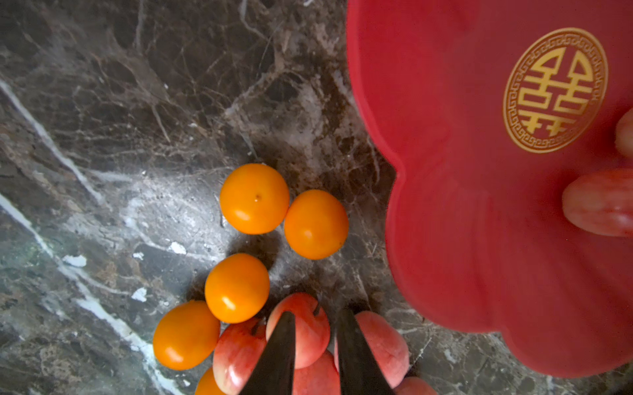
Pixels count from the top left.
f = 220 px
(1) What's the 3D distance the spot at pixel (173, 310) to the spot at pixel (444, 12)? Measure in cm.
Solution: About 19.3 centimetres.
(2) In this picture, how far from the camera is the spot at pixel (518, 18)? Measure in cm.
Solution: About 11.2 centimetres.
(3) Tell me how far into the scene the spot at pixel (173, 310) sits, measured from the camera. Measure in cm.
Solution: About 12.3 centimetres.
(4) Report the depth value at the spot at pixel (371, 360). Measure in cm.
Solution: About 6.7 centimetres.
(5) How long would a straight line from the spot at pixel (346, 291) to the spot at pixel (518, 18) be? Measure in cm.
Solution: About 16.9 centimetres.
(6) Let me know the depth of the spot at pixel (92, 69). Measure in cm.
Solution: About 10.6 centimetres.
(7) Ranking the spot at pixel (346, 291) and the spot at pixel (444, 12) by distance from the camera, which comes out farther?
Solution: The spot at pixel (346, 291).
